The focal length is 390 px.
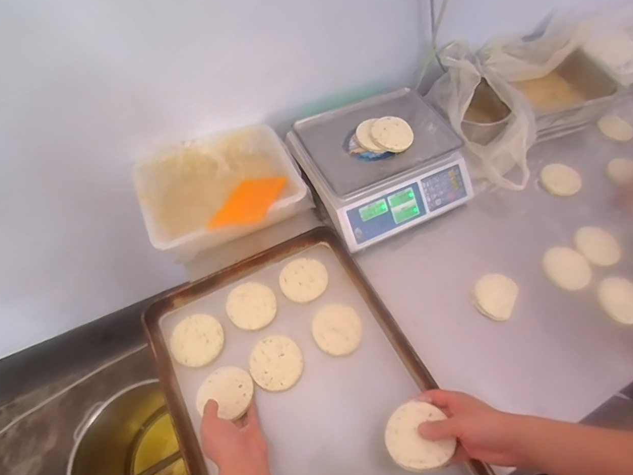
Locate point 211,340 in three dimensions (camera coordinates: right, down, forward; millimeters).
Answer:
(-192, 188, 722)

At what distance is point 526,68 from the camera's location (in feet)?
3.56

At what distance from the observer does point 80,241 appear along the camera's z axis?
123.1 centimetres

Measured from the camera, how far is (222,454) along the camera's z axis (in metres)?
0.54

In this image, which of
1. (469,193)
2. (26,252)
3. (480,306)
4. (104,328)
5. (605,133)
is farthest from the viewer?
(104,328)

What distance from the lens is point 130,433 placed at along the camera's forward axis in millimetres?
1206

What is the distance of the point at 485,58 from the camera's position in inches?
41.53

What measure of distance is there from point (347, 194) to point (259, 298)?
272 millimetres

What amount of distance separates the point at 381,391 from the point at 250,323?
274 mm

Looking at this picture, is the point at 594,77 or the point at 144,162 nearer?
the point at 144,162

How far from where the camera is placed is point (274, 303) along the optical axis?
763 mm

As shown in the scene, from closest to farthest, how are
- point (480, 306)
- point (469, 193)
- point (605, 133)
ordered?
point (480, 306) < point (469, 193) < point (605, 133)

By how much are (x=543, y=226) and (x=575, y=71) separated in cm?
52.7

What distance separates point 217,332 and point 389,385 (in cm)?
33.4

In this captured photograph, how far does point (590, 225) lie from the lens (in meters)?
0.89

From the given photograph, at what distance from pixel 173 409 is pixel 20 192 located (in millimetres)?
862

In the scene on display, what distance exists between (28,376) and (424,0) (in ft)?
5.67

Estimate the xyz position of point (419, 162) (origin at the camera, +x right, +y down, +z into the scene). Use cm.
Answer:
(22.4, -16.3, 82.7)

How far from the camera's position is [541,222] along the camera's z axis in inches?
34.34

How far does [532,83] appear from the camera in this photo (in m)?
1.08

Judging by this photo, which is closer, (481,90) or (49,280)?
(481,90)

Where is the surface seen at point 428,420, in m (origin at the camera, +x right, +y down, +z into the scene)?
(0.162, 0.265, 0.562)

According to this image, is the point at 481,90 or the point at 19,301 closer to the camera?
the point at 481,90
